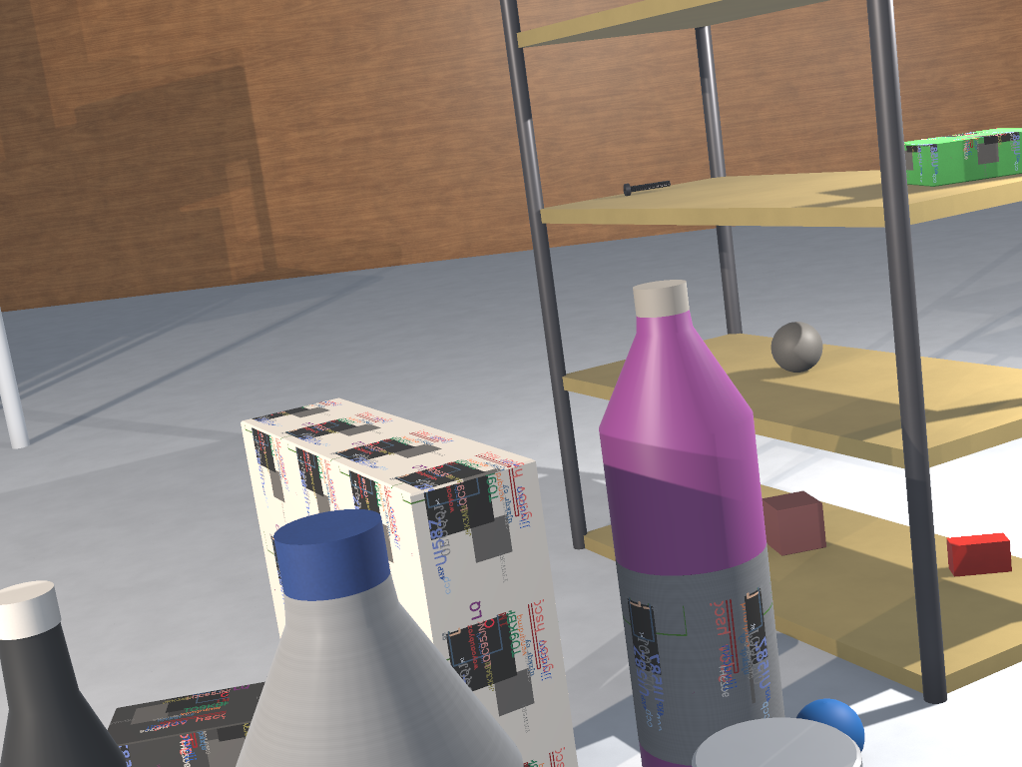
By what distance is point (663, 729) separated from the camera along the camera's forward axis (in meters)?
0.759

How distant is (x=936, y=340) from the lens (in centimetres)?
198.2

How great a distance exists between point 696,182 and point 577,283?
191.3cm

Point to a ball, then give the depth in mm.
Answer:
(796, 347), 1094 mm

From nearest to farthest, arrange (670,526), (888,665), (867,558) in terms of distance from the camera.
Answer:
(670,526), (888,665), (867,558)

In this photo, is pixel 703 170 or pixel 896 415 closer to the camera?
pixel 896 415

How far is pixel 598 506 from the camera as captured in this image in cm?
139.8

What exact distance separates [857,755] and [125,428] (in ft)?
5.776

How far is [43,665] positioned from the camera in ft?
1.989

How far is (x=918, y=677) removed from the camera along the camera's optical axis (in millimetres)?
888

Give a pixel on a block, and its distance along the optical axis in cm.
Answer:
(793, 522), 113.8 cm

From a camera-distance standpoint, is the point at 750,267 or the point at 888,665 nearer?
the point at 888,665

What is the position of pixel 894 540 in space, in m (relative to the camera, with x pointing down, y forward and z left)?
(0.136, 1.141, -0.331)

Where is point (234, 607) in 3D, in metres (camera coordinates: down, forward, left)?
(0.211, 1.246, 0.261)

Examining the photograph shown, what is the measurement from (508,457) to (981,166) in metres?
0.545

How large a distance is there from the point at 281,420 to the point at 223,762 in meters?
0.294

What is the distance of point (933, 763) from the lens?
798mm

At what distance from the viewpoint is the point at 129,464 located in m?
1.909

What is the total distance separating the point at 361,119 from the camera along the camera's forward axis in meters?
4.120
